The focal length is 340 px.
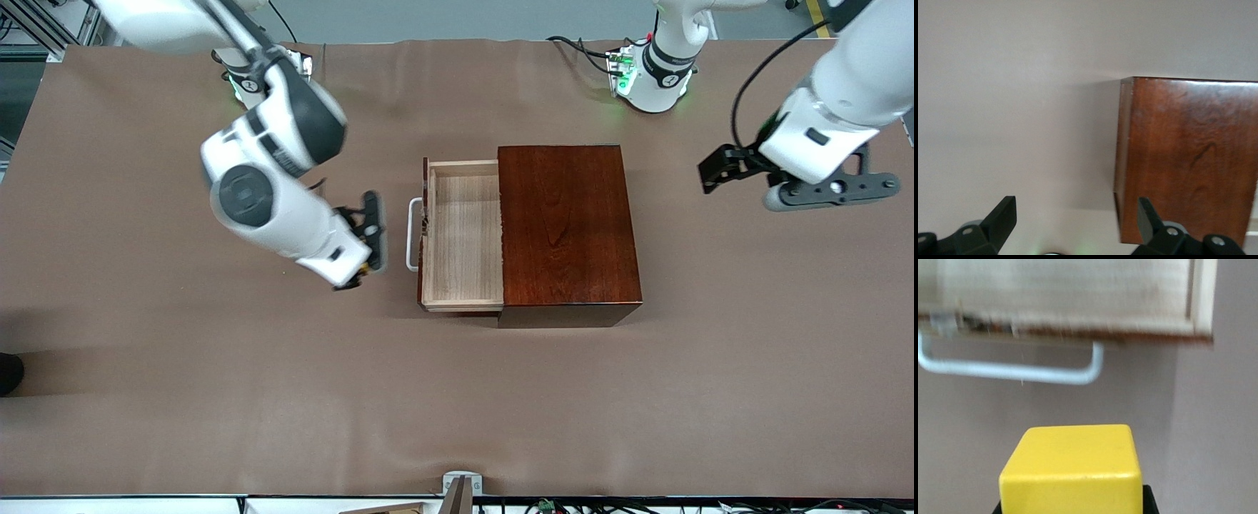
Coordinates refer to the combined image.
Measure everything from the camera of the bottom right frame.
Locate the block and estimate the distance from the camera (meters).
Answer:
(1071, 502), 0.119 meters

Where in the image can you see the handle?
(1010, 368)

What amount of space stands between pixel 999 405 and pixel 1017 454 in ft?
1.017

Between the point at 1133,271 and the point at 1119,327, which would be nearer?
the point at 1119,327

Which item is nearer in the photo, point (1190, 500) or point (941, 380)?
point (1190, 500)

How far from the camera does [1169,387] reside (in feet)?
1.298

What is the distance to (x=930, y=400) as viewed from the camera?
17.83 inches

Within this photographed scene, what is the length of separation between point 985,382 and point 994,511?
1.059 feet

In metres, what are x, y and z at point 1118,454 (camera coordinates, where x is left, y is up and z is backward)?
(-0.012, -0.027, -0.132)

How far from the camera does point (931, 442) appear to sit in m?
0.454

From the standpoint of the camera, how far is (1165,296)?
0.281m

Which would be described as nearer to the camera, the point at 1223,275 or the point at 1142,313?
the point at 1142,313

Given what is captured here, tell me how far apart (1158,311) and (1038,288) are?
0.109m

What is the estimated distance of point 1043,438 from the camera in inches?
6.01

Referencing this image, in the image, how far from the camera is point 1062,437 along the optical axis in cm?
15.2

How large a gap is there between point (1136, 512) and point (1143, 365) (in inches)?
11.61

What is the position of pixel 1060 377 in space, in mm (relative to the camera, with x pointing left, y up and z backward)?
(22, 8, -275)

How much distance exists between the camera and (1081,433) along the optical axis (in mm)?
156

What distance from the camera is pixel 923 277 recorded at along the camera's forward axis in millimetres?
321
